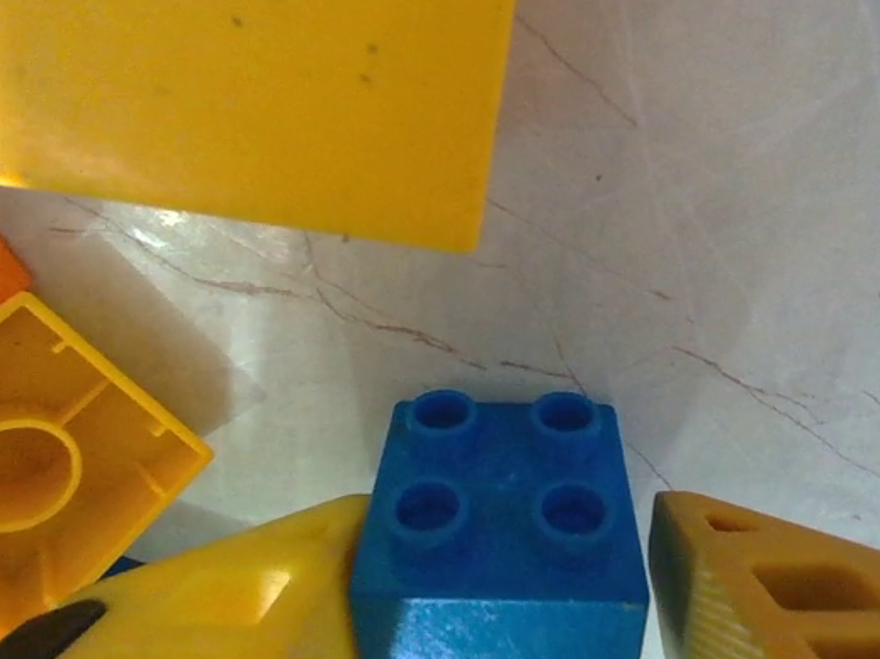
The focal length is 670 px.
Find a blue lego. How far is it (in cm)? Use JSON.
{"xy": [498, 573], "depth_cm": 7.1}
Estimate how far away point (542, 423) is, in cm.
8.9
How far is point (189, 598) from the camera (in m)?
0.07
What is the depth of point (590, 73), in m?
0.07
